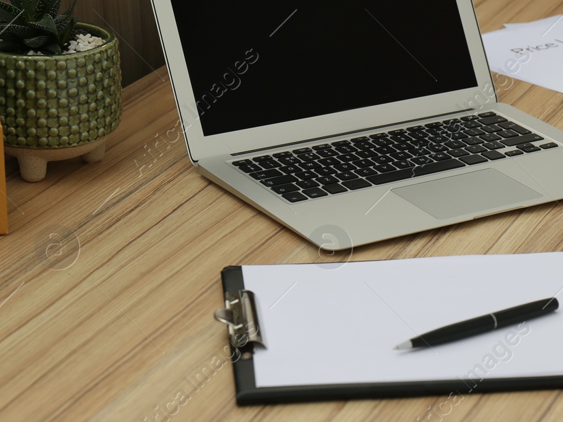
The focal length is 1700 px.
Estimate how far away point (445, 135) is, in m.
1.43
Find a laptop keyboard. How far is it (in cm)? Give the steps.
Pixel: (391, 157)
Edges: (240, 170), (553, 142)
Apparent size = sqrt((553 - 240)^2 + (170 - 142)^2) = 314 px
Physical size ≈ 25.7 cm
Depth = focal length * physical size / apparent size = 1700 * 25.7 / 314 = 139.1 cm
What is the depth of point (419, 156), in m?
1.39
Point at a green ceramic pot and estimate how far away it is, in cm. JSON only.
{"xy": [53, 93], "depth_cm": 130.6}
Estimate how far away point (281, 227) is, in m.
1.28
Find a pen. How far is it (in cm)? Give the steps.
Pixel: (480, 324)
Edges: (394, 348), (556, 303)
Apparent size = sqrt((556 - 394)^2 + (348 - 303)^2) = 168 px
Physical size ≈ 11.1 cm
Depth = focal length * physical size / apparent size = 1700 * 11.1 / 168 = 112.3 cm
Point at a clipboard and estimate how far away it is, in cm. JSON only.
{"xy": [394, 284], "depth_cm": 118.2}
